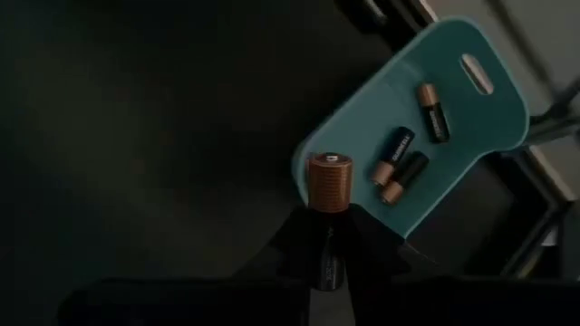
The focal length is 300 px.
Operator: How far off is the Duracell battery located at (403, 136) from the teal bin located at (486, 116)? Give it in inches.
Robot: 2.3 in
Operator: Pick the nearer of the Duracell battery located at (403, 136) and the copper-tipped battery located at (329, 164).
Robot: The copper-tipped battery
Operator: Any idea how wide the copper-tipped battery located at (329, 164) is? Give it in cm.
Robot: 1.4 cm
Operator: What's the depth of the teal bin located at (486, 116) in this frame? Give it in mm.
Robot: 216 mm
